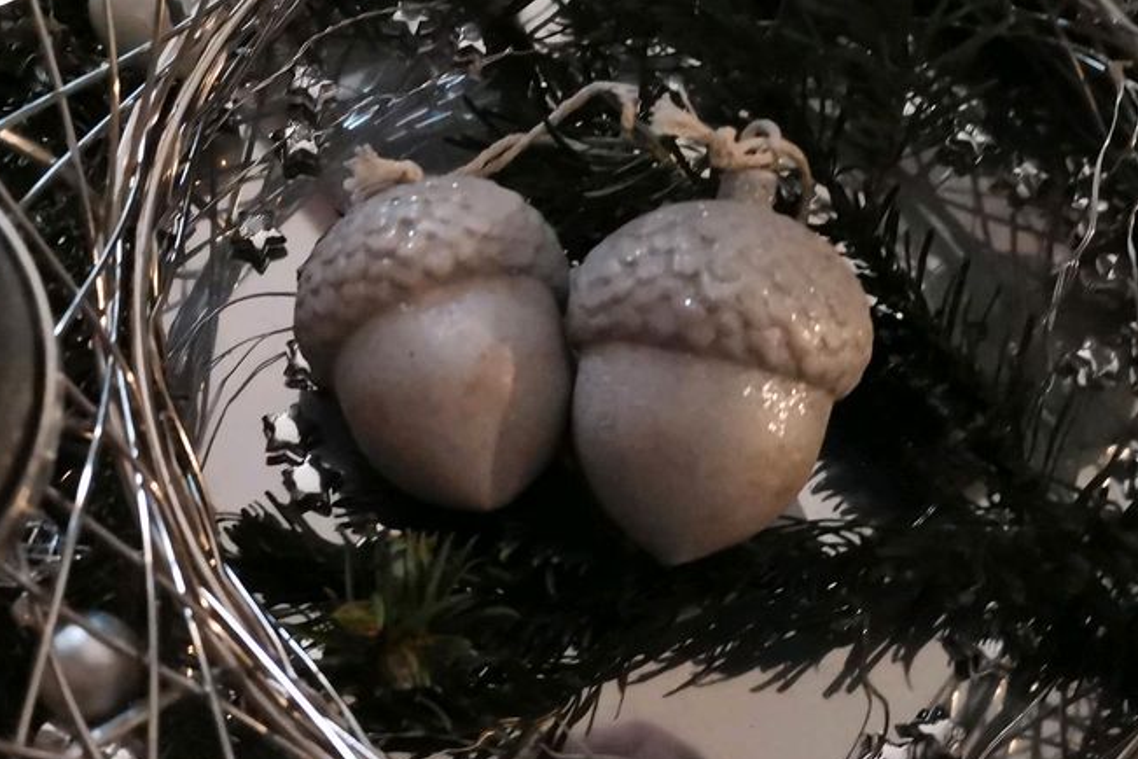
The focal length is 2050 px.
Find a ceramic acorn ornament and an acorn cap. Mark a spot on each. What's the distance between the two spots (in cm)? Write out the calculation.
Ceramic acorn ornament: pixel (712, 354), depth ≈ 24.2 cm
Acorn cap: pixel (726, 294), depth ≈ 24.1 cm
Offset across the image ≈ 0.7 cm
Depth offset = 24.2 − 24.1 = 0.1 cm
Straight-line distance = √(offset across the image² + depth offset²) = √(0.7² + 0.1²) = 0.7 cm
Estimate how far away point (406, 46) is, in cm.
31.3
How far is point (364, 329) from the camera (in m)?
0.252
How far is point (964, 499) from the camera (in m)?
0.265
